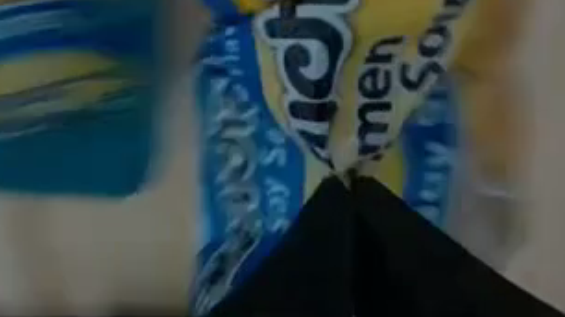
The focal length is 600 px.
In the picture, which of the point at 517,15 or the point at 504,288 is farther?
the point at 517,15

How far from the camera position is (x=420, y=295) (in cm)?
6.5

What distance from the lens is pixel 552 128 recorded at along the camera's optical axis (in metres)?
0.274

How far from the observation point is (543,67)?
0.258 meters

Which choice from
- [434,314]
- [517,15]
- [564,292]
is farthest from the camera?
[564,292]

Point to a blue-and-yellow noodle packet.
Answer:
(344, 46)

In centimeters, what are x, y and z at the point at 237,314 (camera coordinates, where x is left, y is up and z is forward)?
(0.4, -1.6, 6.2)

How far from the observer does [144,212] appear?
29.6cm

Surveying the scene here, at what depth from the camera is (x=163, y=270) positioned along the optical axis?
1.025 ft

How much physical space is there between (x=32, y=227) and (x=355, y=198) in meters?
0.248

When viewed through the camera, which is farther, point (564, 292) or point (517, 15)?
point (564, 292)

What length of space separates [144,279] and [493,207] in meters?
0.180

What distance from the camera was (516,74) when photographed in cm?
26.0

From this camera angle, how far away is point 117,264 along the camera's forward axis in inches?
12.28

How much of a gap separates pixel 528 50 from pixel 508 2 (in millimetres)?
25

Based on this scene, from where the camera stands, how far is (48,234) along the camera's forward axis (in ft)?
0.997

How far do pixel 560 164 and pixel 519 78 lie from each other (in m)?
0.054

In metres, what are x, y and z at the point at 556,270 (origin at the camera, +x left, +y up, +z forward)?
(-0.146, -0.059, 0.317)
